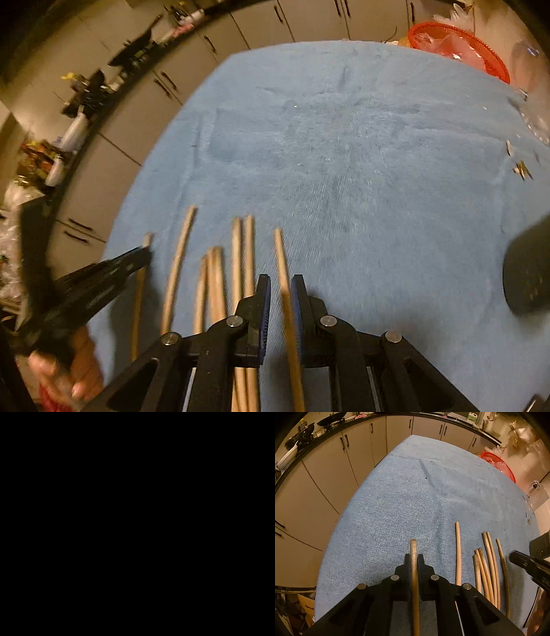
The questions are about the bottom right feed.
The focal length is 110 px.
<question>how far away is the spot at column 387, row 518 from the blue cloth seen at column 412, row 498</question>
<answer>Looks like 5.1 cm.</answer>
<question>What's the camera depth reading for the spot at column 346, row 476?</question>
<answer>Roughly 73.2 cm.</answer>
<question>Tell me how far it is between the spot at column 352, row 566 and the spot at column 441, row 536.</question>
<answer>I get 12.3 cm.</answer>
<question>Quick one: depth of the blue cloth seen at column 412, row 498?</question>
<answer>15.9 cm.</answer>
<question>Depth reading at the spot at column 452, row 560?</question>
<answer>I'd estimate 13.0 cm.</answer>
